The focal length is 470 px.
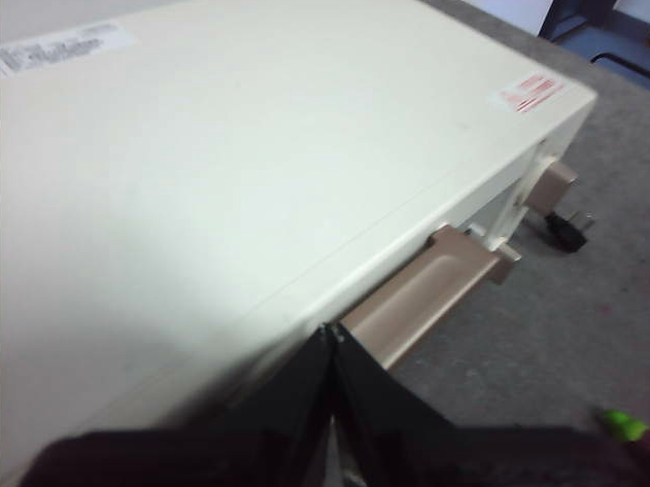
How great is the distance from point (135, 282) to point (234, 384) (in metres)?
0.05

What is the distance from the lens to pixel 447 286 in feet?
0.61

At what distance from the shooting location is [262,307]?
0.15 m

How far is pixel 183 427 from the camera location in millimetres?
135

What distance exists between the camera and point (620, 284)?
0.45 metres

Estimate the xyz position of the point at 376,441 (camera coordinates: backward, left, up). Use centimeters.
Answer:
(-6.9, -0.8, -2.9)

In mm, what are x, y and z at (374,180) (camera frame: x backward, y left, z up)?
(-200, -21, 27)

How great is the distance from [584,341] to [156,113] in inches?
15.21

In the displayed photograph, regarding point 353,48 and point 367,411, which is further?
point 353,48

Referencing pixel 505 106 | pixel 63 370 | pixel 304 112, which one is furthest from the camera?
pixel 505 106

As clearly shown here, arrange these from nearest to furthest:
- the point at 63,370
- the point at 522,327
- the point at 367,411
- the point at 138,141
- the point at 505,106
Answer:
the point at 367,411 < the point at 63,370 < the point at 138,141 < the point at 505,106 < the point at 522,327

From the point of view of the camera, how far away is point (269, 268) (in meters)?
0.16

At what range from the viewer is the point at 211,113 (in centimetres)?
21.9

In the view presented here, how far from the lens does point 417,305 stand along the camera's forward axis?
17.8 centimetres

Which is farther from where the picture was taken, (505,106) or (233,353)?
(505,106)

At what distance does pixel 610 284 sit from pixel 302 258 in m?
0.41

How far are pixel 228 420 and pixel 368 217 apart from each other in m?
0.12

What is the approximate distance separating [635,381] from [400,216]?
32.6 cm

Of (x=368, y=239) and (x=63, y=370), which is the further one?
(x=368, y=239)

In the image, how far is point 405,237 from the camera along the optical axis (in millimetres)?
181

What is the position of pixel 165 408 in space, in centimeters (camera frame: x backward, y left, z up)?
(-13.1, 4.4, -4.6)

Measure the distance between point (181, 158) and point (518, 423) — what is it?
31.0cm

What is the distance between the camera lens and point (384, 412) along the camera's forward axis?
0.08 meters
